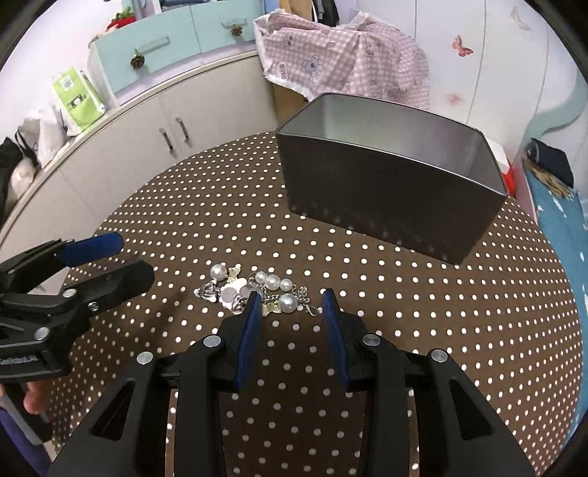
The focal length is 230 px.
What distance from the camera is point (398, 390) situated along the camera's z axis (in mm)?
50

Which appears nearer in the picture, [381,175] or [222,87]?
[381,175]

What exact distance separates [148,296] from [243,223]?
9.7cm

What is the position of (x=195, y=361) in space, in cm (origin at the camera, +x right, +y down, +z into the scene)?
(-3.1, 3.9, 6.4)

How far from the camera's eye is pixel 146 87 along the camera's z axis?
1.748 feet

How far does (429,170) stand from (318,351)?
112 millimetres

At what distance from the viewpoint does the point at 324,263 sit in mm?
147

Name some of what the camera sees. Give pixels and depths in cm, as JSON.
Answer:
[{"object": "desk", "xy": [441, 312], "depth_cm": 11.4}, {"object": "pearl jewelry", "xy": [272, 282], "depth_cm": 13.6}, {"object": "grey tin box", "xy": [386, 198], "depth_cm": 12.3}]

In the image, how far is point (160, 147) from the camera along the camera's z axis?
622 mm

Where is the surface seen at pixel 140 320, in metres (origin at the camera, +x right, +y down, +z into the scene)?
(-0.110, 0.056, 0.135)

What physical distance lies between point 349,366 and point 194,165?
10.30 inches

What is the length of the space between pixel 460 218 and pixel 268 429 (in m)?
0.158

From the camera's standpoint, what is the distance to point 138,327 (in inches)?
5.17

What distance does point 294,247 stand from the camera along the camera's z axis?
157 millimetres

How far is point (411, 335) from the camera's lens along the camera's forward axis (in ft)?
0.362

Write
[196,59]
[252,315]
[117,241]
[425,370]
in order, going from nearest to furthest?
[425,370] → [252,315] → [117,241] → [196,59]

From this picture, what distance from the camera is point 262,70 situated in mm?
753

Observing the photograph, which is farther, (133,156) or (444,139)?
(133,156)
